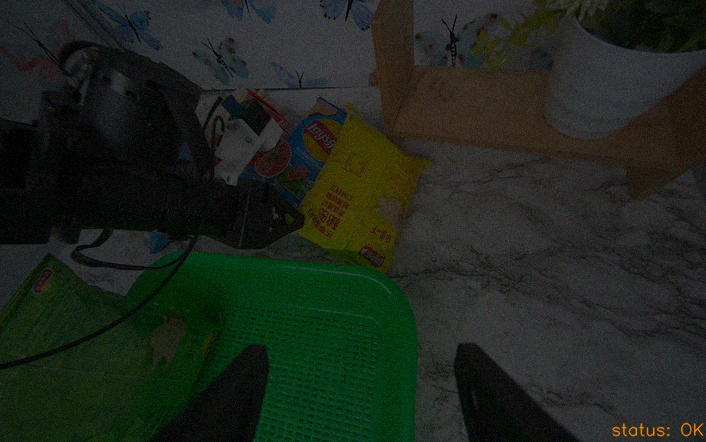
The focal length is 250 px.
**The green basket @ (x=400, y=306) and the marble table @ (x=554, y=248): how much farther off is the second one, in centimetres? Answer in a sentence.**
Depth difference is 9.1 cm.

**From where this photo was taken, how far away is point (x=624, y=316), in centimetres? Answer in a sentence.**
I'd estimate 29.5 cm.

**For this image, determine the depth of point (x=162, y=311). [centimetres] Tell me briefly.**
Depth: 29.6 cm.

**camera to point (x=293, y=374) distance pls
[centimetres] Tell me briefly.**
Roughly 33.0 cm from the viewpoint.

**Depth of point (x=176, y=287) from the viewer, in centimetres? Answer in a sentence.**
It's roughly 35.4 cm from the lens.

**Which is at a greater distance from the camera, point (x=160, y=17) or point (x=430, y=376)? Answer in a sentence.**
Point (x=160, y=17) is farther.

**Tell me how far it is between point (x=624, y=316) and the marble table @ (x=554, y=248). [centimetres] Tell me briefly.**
Roughly 9.7 cm.

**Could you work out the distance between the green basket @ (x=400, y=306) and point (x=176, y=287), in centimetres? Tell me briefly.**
Roughly 32.1 cm.

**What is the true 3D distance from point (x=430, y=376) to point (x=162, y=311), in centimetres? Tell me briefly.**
About 33.5 cm.

